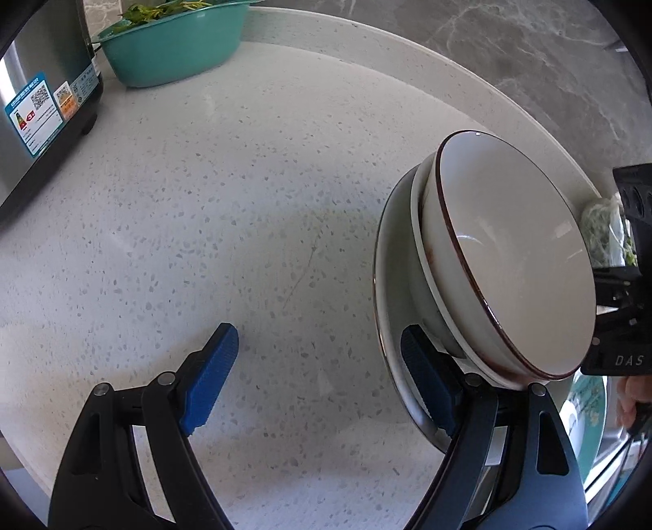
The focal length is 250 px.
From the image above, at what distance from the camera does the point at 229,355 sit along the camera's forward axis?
0.099 meters

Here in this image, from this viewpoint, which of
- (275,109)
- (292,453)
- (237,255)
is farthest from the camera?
(275,109)

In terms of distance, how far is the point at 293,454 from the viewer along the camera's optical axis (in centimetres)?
9.3

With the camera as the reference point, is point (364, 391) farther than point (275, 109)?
No

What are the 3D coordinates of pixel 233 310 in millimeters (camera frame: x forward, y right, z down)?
(115, -43, 24)

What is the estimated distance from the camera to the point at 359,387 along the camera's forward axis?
0.113 m

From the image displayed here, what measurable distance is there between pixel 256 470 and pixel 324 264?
115mm

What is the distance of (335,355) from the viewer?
117 millimetres

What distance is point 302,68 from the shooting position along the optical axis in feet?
0.707

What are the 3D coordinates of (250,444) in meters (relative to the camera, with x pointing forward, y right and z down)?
(0.091, -0.033, 0.086)

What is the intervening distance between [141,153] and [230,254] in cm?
11.7

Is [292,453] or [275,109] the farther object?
[275,109]

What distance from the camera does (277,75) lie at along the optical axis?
0.202 m

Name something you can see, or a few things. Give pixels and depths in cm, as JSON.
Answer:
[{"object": "speckled stone counter", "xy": [244, 203], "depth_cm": 13.8}]

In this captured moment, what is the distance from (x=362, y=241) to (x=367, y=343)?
58mm

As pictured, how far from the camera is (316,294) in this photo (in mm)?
127

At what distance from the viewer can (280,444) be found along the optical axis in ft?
0.310

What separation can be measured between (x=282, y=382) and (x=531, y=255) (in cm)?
19.0
